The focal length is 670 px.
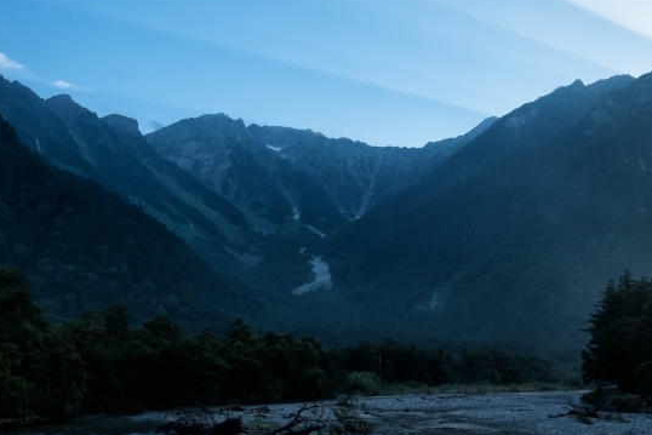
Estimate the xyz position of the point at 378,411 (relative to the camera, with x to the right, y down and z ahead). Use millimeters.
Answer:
(6361, 22734, 79521)

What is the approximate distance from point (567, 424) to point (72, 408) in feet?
156

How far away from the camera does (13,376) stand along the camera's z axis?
5943 centimetres

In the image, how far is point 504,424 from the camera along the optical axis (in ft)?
198

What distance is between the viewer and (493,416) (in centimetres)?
6841

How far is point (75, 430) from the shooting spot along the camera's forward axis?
56.0m

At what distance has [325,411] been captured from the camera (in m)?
73.9

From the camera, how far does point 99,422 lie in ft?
213

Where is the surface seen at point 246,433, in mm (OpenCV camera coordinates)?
(-5764, 15891, 50592)

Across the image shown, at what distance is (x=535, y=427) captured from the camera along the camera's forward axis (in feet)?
189

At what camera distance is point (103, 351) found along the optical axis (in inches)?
3158

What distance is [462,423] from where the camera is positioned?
63.5 meters

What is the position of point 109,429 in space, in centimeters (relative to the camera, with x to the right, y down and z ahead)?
(-1803, 1772, 5801)
